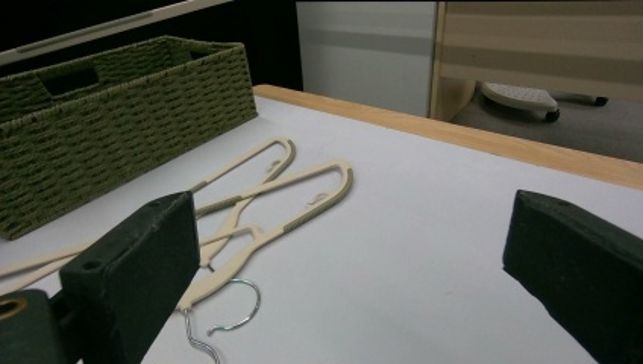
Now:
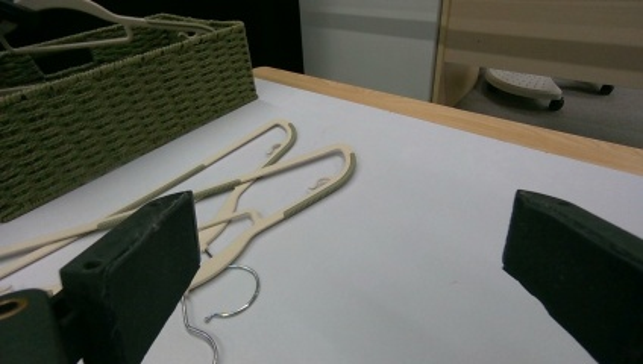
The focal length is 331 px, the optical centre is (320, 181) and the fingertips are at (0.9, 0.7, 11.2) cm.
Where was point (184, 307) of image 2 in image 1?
[187, 320]
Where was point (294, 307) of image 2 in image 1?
[294, 319]
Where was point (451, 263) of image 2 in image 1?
[448, 272]
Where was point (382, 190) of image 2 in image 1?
[379, 204]
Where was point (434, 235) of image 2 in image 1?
[430, 247]
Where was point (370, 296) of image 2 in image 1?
[368, 307]
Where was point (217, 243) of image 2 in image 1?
[219, 258]
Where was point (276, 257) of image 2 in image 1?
[277, 270]
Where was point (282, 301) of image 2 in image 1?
[283, 313]
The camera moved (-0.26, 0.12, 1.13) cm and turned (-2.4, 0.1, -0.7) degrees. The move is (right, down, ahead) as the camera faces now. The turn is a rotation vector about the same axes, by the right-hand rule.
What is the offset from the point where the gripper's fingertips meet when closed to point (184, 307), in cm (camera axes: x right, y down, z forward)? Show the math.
Match in image 1: (187, 320)
Lens distortion: small
With the camera's turn undone = (187, 320) rotated by (2.4, -0.1, 0.7) degrees = (187, 302)
Parallax in y = 302 - 307 = -5 px, too small to triangulate
Estimated depth ≈ 25.3 cm
Right of the camera = (x - centre x) * depth / focal length = (184 - 320) * 25.3 / 331 = -10.4 cm
Down from the camera = (y - centre y) * depth / focal length = (307 - 181) * 25.3 / 331 = 9.6 cm
From the fingertips = (right, down, depth) - fingertips = (-10.4, 9.6, 25.3) - (0.9, 0.7, 11.2) = (-11.3, 8.9, 14.1) cm
Between the fingers? no
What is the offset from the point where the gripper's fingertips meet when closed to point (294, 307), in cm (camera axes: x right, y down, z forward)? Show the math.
Match in image 1: (294, 319)
Lens distortion: small
With the camera's turn undone = (294, 319) rotated by (2.4, -0.1, 0.7) degrees = (292, 303)
Parallax in y = 303 - 307 = -4 px, too small to triangulate
Estimated depth ≈ 24.7 cm
Right of the camera = (x - centre x) * depth / focal length = (294 - 320) * 24.7 / 331 = -1.9 cm
Down from the camera = (y - centre y) * depth / focal length = (307 - 181) * 24.7 / 331 = 9.4 cm
From the fingertips = (right, down, depth) - fingertips = (-1.9, 9.4, 24.7) - (0.9, 0.7, 11.2) = (-2.8, 8.7, 13.5) cm
Between the fingers? no
